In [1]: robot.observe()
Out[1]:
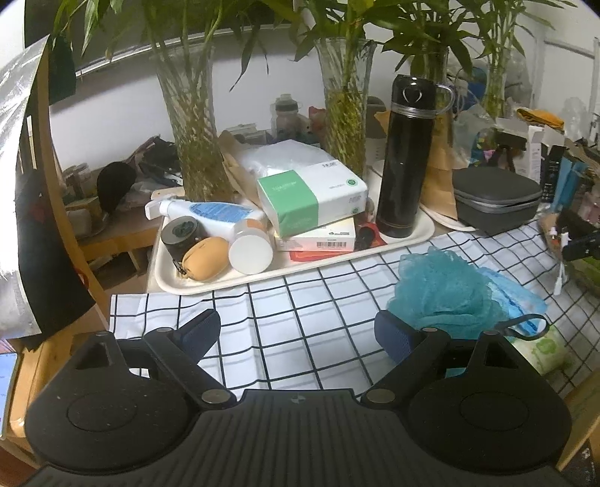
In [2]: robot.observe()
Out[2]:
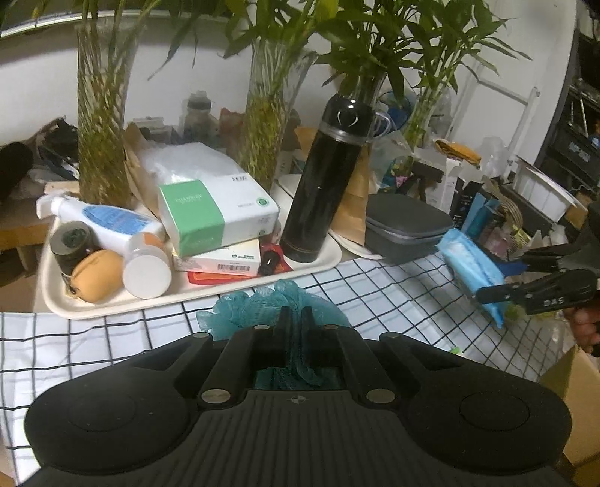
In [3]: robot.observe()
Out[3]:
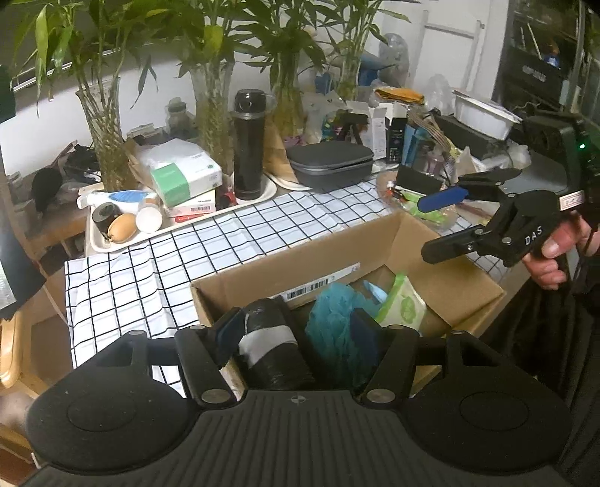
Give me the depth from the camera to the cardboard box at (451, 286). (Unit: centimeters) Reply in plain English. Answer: The cardboard box at (451, 286) is at a depth of 28.8 cm.
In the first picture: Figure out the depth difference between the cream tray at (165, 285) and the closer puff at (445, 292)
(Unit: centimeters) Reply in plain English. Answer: The difference in camera distance, the cream tray at (165, 285) minus the puff at (445, 292), is 11.7 cm.
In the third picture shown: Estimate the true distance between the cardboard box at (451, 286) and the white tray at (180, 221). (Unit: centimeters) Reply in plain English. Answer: Between the cardboard box at (451, 286) and the white tray at (180, 221), the distance is 49.5 cm.
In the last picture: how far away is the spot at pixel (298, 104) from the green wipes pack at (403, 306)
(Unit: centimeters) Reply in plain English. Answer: The real-world distance between the green wipes pack at (403, 306) and the spot at pixel (298, 104) is approximately 63.7 cm.
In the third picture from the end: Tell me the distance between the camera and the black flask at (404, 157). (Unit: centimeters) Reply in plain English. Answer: The black flask at (404, 157) is at a depth of 34.0 cm.
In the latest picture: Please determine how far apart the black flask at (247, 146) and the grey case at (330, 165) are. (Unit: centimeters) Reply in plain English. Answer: The direct distance between the black flask at (247, 146) and the grey case at (330, 165) works out to 18.8 cm.
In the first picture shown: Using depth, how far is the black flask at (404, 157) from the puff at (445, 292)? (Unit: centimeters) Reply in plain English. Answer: As the crow flies, the black flask at (404, 157) to the puff at (445, 292) is 20.7 cm.
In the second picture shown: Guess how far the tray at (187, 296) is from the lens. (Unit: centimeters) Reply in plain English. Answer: From the lens, the tray at (187, 296) is about 28.9 cm away.
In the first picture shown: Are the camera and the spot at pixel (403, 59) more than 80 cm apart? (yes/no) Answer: No.
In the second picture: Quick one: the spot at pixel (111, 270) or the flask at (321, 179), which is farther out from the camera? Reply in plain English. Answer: Measured from the camera, the farther of the flask at (321, 179) and the spot at pixel (111, 270) is the flask at (321, 179).
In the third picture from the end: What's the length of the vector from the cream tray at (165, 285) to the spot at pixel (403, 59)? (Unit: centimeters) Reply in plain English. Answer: Between the cream tray at (165, 285) and the spot at pixel (403, 59), the distance is 66.9 cm.
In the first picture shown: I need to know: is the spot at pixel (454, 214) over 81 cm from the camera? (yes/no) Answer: No.
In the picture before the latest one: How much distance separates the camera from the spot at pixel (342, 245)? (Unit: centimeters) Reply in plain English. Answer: The depth of the spot at pixel (342, 245) is 48.0 cm.
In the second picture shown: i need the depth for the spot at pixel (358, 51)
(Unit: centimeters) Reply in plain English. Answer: The spot at pixel (358, 51) lies at roughly 33.4 cm from the camera.
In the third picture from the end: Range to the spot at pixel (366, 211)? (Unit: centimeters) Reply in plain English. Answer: The photo places the spot at pixel (366, 211) at a depth of 42.2 cm.
